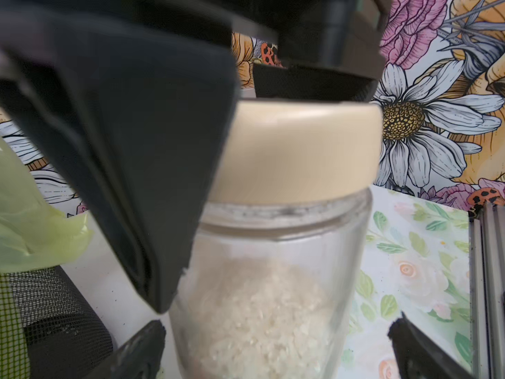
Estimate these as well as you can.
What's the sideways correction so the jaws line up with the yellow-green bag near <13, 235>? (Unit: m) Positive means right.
-0.167
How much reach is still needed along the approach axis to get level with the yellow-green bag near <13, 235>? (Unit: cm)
5.9
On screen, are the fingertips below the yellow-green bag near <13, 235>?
yes
